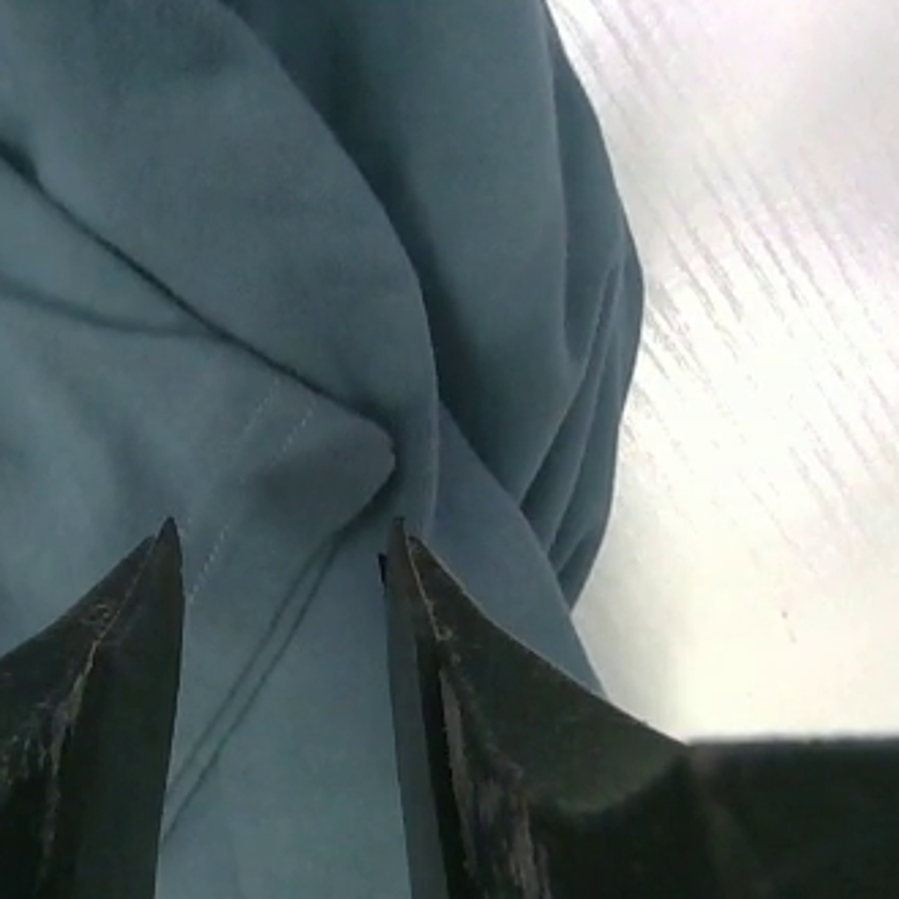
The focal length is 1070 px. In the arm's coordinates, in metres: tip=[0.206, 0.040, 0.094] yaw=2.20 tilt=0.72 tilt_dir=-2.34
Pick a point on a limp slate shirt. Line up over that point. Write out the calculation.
Limp slate shirt: at (145, 172)
Spot straight below the gripper: (306, 529)
Offset right in the image ≈ -0.018 m
Offset up in the image ≈ 0.054 m
Image right, in the arm's axes = (cos(yaw), sin(yaw)) = (cos(2.20), sin(2.20)) = (-0.589, 0.808)
Image up, in the arm's axes = (-sin(yaw), cos(yaw)) = (-0.808, -0.589)
Move = offset right * image right + offset up * image up = -0.018 * (-0.589, 0.808) + 0.054 * (-0.808, -0.589) = (-0.033, -0.046) m
New position = tip + move = (0.206, 0.040) + (-0.033, -0.046) = (0.173, -0.006) m
Distance to move = sqrt((-0.033)^2 + (-0.046)^2) = 0.057 m
Lined up to begin with (within 0.02 m)? 0.057 >= 0.02, so no
